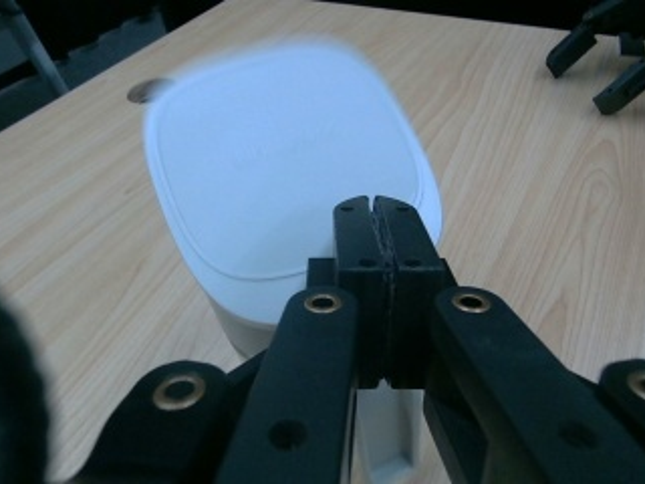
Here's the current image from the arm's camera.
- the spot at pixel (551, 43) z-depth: 42.6 cm
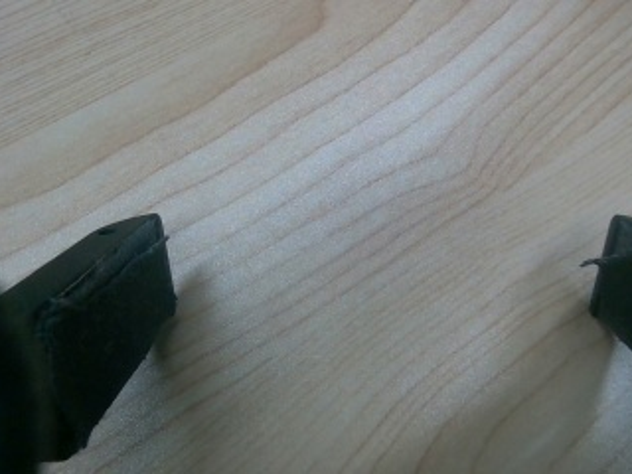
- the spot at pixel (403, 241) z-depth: 10.3 cm
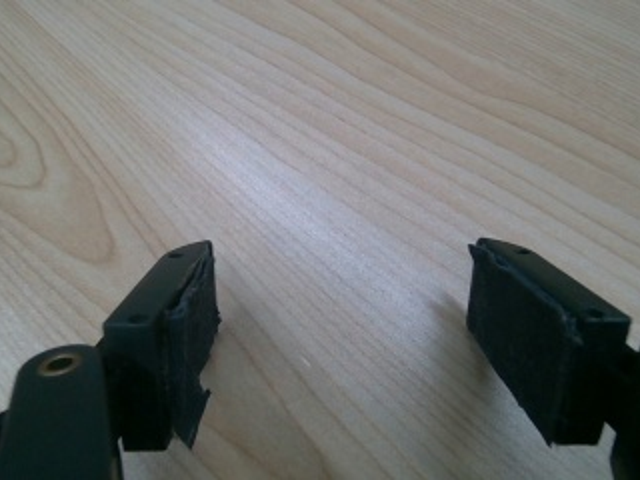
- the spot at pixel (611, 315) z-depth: 6.2 cm
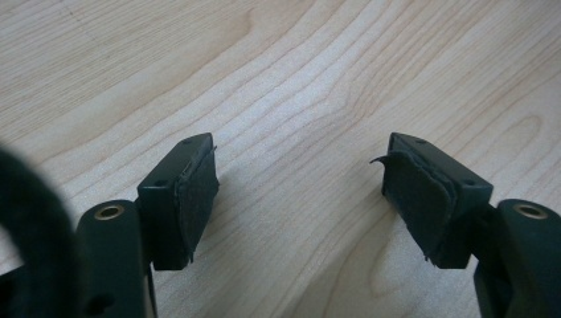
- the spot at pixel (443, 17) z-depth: 15.1 cm
